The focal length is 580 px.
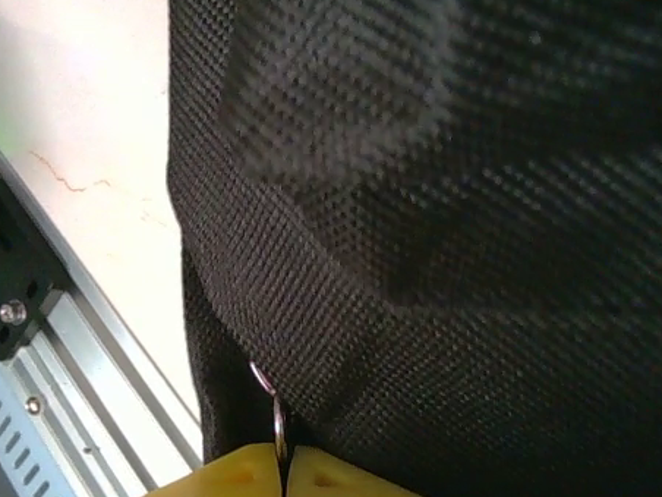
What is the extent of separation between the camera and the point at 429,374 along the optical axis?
7.1cm

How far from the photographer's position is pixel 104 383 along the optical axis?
0.896 ft

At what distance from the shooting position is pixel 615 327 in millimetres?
63

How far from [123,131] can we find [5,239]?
3.76 inches

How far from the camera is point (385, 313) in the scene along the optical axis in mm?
69

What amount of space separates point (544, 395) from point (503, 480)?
1.6 cm

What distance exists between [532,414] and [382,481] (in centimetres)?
2.2

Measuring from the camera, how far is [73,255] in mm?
283

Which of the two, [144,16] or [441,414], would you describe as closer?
[441,414]

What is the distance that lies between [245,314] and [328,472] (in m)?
0.03

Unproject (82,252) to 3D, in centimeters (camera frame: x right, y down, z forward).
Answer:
(-12.5, 0.2, 28.0)

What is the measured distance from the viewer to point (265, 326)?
7.9 centimetres

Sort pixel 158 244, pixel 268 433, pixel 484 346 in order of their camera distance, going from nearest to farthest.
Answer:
pixel 484 346
pixel 268 433
pixel 158 244

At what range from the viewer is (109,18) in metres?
0.27

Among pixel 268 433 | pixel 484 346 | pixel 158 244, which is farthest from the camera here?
pixel 158 244

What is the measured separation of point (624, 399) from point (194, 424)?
0.21 m

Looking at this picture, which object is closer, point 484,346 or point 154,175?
point 484,346

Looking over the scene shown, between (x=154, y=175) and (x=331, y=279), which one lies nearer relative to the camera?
(x=331, y=279)

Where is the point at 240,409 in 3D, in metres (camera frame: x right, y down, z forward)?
(-0.015, 0.027, 0.096)

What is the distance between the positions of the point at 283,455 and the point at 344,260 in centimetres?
3.5

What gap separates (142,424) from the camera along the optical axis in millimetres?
262

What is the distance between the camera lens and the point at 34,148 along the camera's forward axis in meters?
0.30

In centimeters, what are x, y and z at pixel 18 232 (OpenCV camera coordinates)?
(-16.4, -0.9, 28.9)
